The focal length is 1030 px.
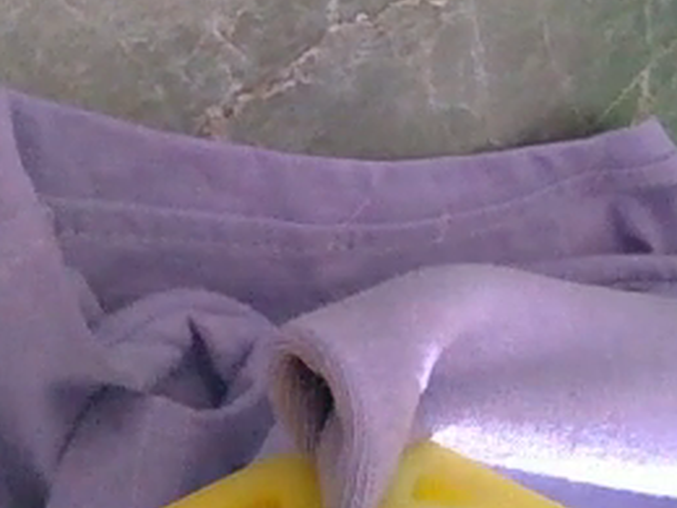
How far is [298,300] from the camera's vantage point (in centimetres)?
20.3

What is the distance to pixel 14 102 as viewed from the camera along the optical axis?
0.159m

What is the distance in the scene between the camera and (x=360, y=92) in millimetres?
209

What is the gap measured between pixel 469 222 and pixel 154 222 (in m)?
0.082

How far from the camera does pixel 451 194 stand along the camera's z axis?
229 mm

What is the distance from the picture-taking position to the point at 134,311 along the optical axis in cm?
17.5

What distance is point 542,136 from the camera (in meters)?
0.253

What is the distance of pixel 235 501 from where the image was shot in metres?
0.081

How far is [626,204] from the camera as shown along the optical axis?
0.261 meters

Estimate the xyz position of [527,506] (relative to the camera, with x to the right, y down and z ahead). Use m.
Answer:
(0.014, 0.019, 0.079)

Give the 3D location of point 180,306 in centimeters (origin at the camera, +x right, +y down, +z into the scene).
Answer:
(-2.7, 0.9, 18.0)

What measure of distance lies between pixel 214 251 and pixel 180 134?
0.022 meters

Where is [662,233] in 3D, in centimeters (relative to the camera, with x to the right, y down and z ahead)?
(8.4, -0.6, 26.5)

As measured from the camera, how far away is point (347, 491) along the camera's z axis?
0.259 ft
